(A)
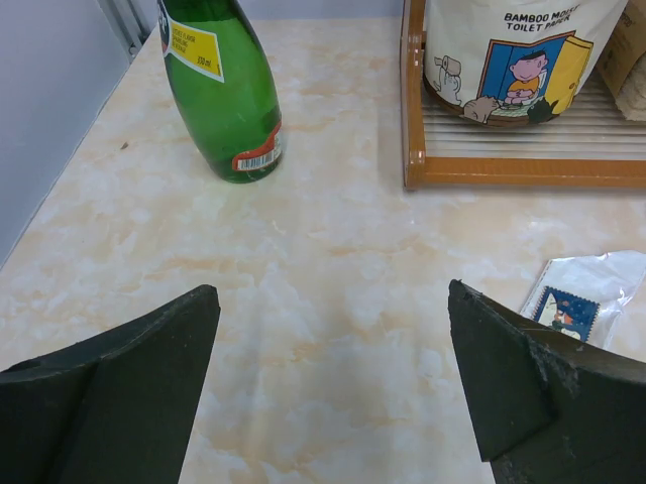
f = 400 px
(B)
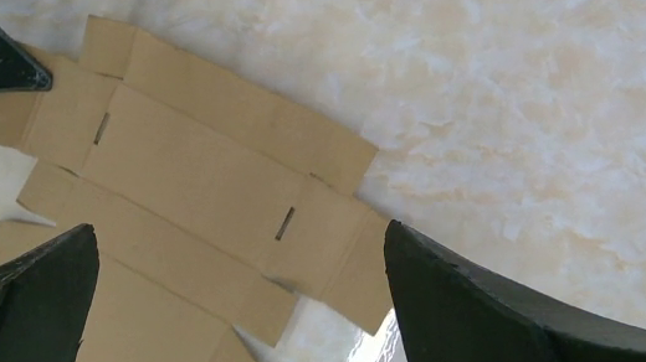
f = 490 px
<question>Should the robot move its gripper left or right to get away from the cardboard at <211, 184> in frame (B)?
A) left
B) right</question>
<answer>B</answer>
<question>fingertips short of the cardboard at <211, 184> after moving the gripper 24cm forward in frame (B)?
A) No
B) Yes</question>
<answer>A</answer>
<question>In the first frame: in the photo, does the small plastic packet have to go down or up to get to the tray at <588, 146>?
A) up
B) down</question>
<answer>A</answer>
